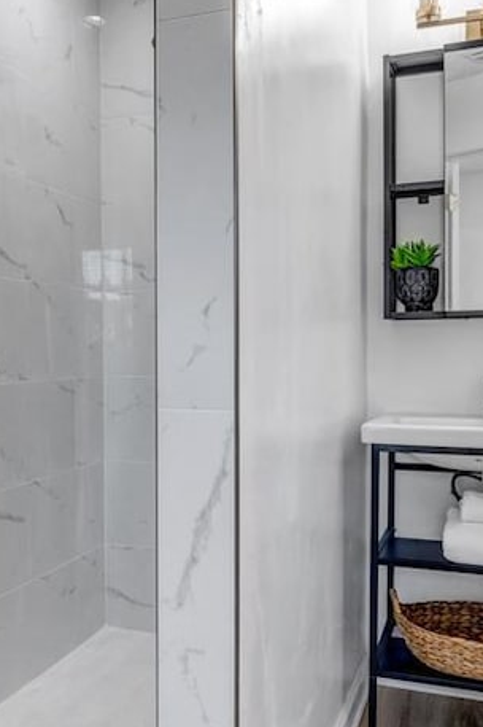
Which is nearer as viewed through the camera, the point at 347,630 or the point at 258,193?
the point at 258,193

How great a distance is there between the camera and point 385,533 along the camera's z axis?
2673mm

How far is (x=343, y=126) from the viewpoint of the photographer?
2.39 m

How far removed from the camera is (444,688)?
2.27 m

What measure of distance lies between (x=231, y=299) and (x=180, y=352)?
0.11 metres

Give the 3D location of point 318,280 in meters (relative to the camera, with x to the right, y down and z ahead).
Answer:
(0.17, -0.19, 2.01)

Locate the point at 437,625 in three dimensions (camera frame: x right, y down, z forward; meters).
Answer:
(0.56, 0.75, 2.52)

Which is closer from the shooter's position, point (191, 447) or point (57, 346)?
point (191, 447)

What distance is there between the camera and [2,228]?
250cm

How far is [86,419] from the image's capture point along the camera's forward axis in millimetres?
3008

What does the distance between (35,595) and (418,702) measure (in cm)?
120

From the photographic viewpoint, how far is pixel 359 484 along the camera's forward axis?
2.68 m

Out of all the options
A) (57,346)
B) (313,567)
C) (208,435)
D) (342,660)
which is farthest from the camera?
(57,346)

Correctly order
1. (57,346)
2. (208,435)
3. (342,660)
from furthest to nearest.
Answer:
(57,346), (342,660), (208,435)

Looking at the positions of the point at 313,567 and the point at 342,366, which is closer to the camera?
the point at 313,567

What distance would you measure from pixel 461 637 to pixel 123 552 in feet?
4.13

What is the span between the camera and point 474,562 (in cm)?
228

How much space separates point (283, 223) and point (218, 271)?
381 millimetres

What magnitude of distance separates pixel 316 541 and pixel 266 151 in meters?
0.94

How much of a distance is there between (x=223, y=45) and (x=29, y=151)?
1527mm

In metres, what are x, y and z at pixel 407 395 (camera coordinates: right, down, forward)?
(0.52, 0.10, 2.78)

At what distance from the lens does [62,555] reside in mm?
2826

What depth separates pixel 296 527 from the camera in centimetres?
177
